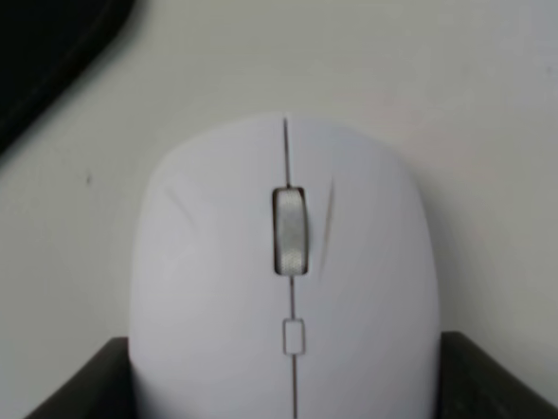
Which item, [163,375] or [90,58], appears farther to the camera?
[90,58]

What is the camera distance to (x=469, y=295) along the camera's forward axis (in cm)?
15.8

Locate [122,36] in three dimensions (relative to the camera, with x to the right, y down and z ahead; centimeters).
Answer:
(-3.8, -4.2, 14.2)

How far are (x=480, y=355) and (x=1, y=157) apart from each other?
11.5 centimetres

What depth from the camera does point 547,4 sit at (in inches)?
6.28

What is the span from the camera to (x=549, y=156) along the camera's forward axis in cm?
15.8

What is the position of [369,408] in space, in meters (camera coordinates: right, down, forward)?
(0.016, 0.035, 0.104)

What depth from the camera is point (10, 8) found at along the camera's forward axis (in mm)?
134

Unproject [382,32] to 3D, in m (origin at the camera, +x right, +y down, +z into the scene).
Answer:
(0.027, -0.047, 0.153)

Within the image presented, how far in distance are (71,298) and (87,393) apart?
1.98 inches

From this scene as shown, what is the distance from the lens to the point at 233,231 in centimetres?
10.8

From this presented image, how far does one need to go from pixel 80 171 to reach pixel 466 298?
4.19 inches

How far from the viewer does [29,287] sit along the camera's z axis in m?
0.14

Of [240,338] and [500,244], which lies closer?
[240,338]

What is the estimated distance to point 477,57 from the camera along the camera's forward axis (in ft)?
0.51

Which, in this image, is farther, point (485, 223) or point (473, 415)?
point (485, 223)

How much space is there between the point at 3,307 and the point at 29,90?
53mm

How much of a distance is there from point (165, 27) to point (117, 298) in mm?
69

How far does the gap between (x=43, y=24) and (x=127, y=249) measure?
5.7 cm

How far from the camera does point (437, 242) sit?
156mm

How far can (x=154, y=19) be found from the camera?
143 mm
